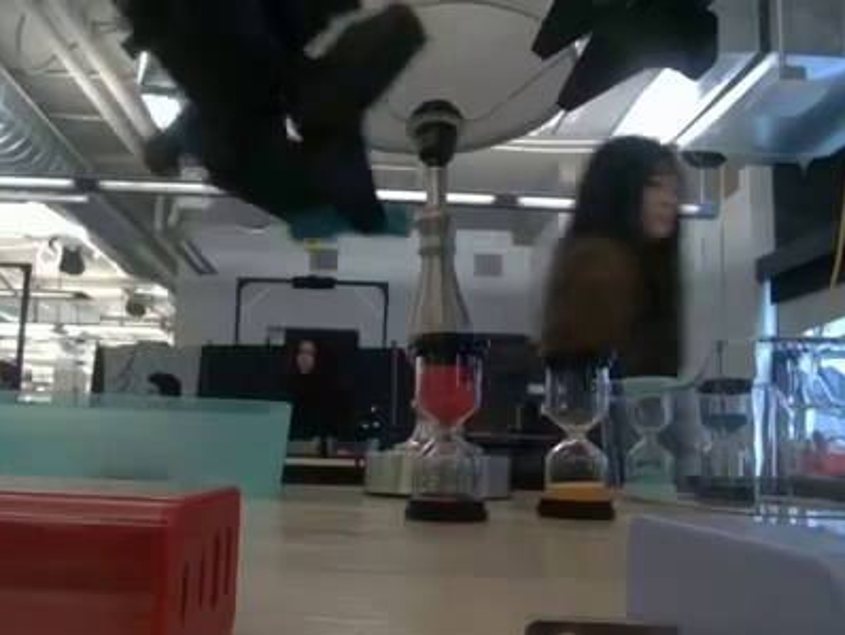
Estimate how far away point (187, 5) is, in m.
0.29
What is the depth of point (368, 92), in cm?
27.1
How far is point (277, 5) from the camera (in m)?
0.32
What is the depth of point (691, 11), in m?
0.43
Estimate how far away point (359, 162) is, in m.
0.35
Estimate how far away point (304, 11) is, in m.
0.33
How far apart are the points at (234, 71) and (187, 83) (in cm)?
2.4
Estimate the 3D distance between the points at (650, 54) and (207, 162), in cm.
27.2
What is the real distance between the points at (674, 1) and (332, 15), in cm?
21.7
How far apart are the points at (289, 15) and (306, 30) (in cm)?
1.0
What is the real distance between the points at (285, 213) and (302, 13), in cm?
10.0
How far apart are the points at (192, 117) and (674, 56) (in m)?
0.29
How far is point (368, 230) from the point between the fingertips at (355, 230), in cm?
2.0
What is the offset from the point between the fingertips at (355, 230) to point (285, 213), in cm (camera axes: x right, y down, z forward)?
-3.9, -0.7, -1.0
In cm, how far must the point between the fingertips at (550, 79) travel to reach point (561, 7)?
4.7
